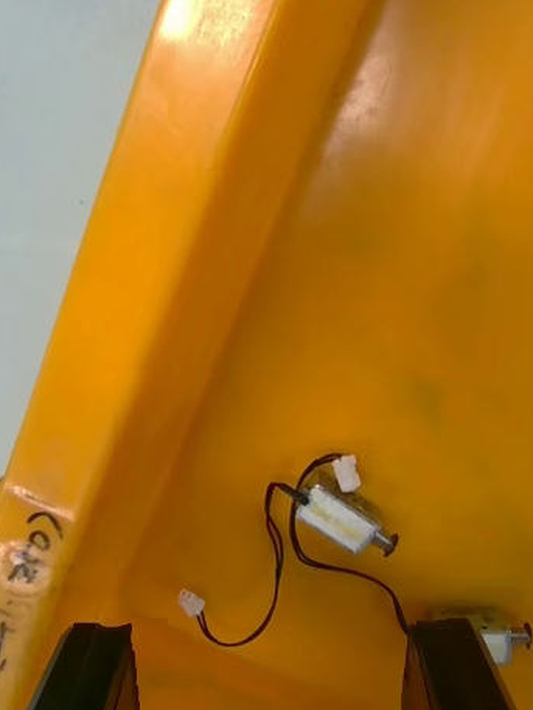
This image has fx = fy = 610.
The z-distance from the camera to pixel [115, 235] is four inches.
The estimated depth of pixel [289, 507] from the camera is seven inches.
Looking through the camera, pixel [226, 342] is about six inches away.
Out of pixel [160, 286] and pixel [303, 344], the one further from the camera is pixel [303, 344].
The depth of pixel [435, 280] is six inches.
The z-distance from the camera to pixel [292, 235] is six inches.
